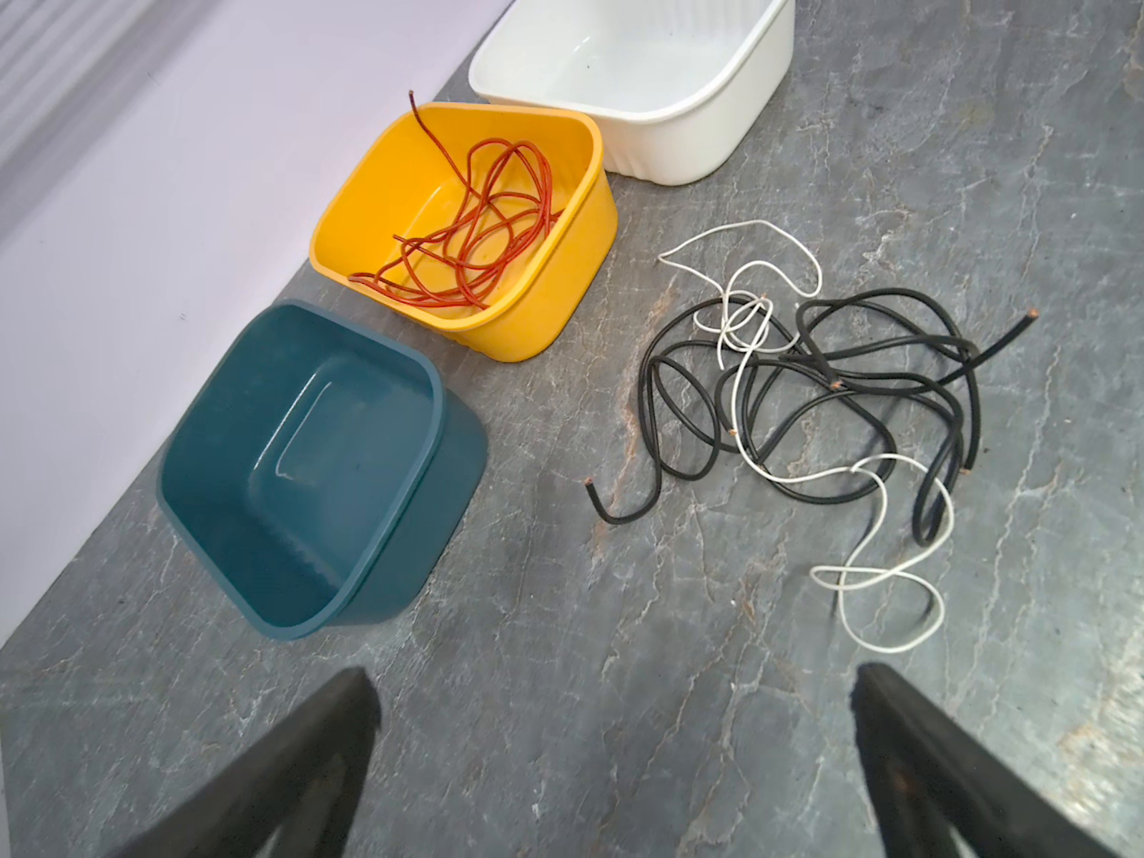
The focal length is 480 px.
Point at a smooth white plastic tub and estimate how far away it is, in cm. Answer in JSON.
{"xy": [673, 69], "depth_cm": 40.1}
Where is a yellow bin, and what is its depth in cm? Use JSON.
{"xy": [402, 191], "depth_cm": 43.7}
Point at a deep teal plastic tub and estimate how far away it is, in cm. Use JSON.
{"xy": [325, 454], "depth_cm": 38.6}
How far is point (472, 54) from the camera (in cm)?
55.6
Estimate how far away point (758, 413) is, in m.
0.266
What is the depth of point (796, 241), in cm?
29.6
